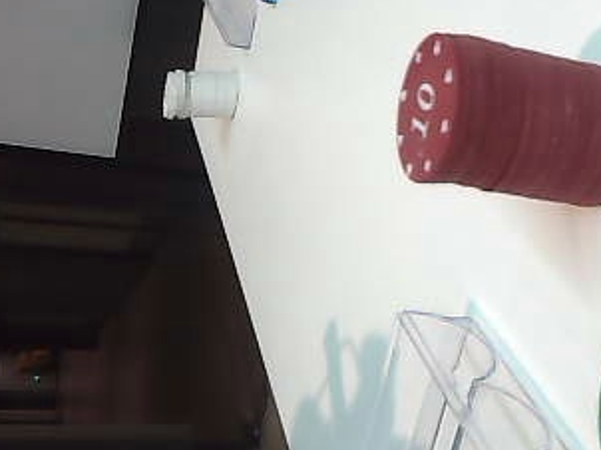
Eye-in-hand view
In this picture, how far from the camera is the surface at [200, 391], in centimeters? Around 385.3 cm
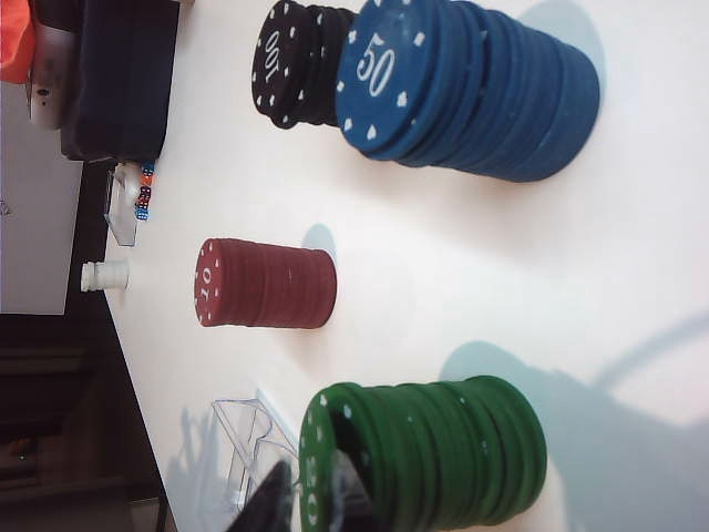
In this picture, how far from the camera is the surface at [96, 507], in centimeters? Around 288.7 cm
